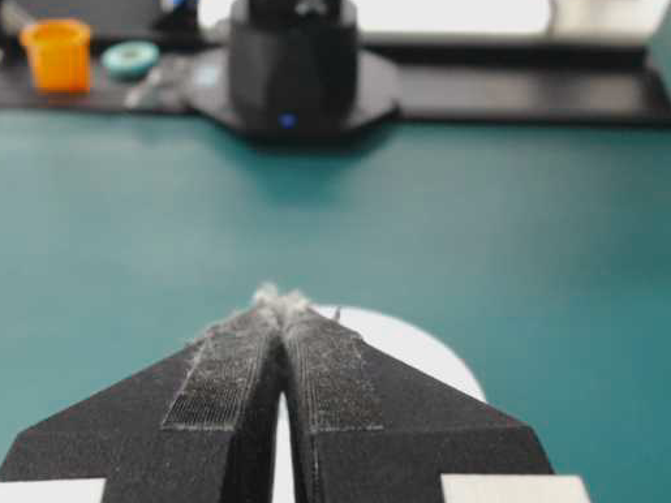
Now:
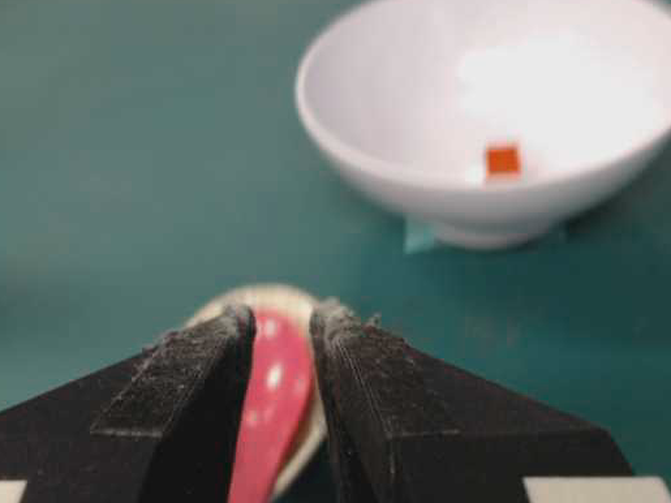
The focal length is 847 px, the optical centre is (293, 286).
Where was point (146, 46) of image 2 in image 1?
[43, 282]
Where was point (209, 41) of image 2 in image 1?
[101, 287]
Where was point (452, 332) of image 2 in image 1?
out of view
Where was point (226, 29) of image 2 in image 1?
[118, 277]
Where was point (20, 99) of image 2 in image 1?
out of view
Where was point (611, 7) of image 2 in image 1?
[436, 363]
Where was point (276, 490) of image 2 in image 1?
out of view
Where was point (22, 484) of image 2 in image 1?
on the gripper
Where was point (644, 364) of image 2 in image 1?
out of view
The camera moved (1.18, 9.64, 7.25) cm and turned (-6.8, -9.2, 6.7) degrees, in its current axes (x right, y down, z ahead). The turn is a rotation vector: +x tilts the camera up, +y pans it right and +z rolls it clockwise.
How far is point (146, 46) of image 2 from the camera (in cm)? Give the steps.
In image 1: (43, 282)
Lens distortion: small
Corrected for the turn = (43, 282) rotated by (6.8, 9.2, -6.7) degrees = (180, 203)
Parallax in y = 203 - 46 = 157 px
Pixels from centre = 203 - 286 = -83 px
Depth = (focal length · move down - pixels from centre · move ahead) / parallax = (847 · 9.64 - (-83) · 7.25) / 157 = (8165.08 - (-601.75)) / 157 = 8766.83 / 157 = 55.8 cm
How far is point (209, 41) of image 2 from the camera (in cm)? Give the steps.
In image 1: (101, 287)
Lens distortion: small
Corrected for the turn = (101, 287) rotated by (6.8, 9.2, -6.7) degrees = (235, 201)
Parallax in y = 201 - 41 = 160 px
Pixels from centre = 201 - 286 = -85 px
Depth = (focal length · move down - pixels from centre · move ahead) / parallax = (847 · 9.64 - (-85) · 7.25) / 160 = (8165.08 - (-616.25)) / 160 = 8781.33 / 160 = 54.9 cm
